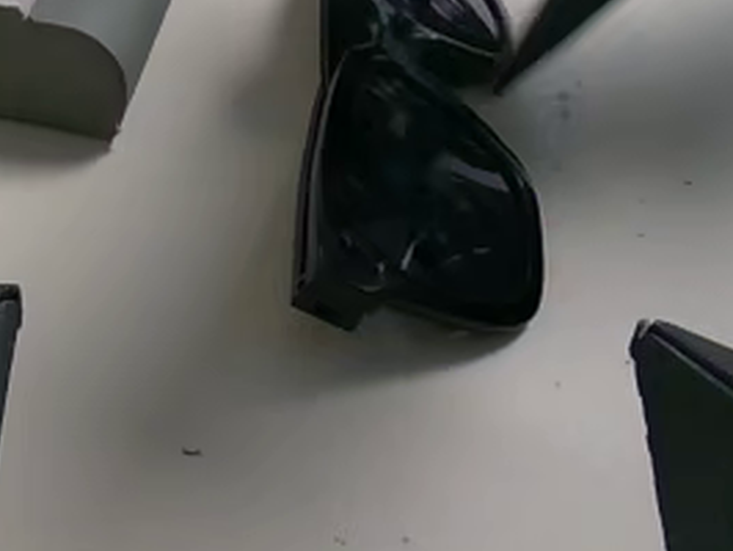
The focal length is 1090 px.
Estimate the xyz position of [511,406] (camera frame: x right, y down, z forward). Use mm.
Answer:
(28, 26, 217)

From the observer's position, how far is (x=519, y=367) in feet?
0.738

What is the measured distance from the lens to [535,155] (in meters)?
0.271

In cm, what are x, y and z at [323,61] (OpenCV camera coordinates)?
(-1.1, -5.3, 27.4)

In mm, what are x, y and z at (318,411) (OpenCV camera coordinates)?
(-9, 26, 207)

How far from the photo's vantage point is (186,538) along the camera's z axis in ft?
0.602

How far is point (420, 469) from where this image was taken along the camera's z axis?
0.203 m

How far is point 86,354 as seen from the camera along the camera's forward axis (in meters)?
0.204

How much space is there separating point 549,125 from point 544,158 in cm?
1.3

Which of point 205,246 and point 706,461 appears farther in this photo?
point 205,246

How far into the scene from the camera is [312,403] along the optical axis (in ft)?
0.682

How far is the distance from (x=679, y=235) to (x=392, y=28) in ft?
0.270

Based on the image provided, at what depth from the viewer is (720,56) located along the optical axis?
0.316m

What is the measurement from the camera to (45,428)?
0.628ft

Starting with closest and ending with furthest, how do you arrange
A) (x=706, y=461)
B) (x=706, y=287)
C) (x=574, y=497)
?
(x=706, y=461) < (x=574, y=497) < (x=706, y=287)

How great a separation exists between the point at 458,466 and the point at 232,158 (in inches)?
3.54

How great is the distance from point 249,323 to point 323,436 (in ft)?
0.096

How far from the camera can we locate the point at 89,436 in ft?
0.632

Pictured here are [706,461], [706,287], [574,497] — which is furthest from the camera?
[706,287]

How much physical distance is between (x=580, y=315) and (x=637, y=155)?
0.196 feet

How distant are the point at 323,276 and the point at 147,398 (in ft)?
0.133

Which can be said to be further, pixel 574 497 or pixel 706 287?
pixel 706 287
